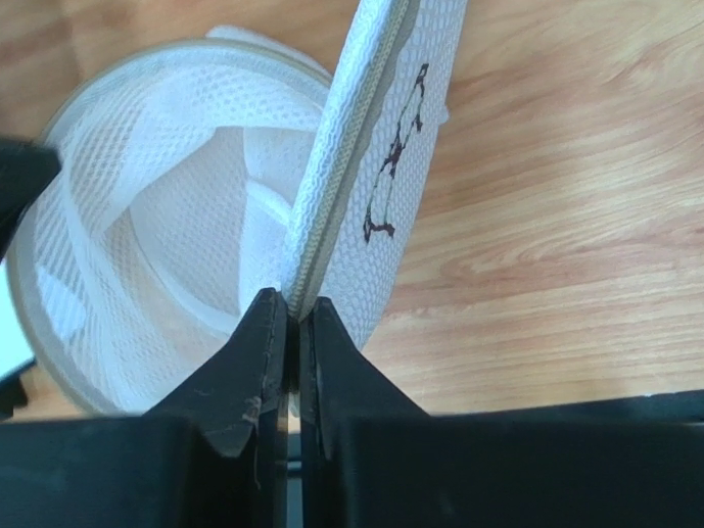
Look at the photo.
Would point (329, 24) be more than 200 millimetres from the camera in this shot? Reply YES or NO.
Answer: YES
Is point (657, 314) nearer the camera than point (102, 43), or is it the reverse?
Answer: point (657, 314)
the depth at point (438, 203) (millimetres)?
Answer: approx. 341 millimetres
